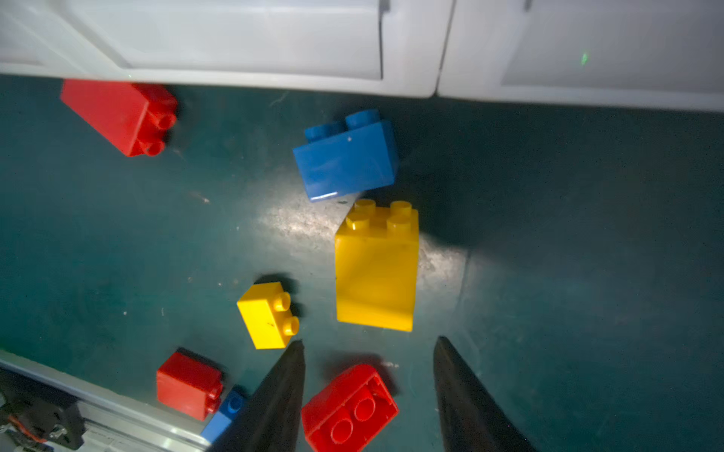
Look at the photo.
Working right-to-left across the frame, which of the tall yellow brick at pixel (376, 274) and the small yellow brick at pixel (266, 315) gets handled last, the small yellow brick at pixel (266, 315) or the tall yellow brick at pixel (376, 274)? the small yellow brick
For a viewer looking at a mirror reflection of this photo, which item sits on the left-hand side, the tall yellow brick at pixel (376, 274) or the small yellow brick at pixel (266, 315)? the tall yellow brick
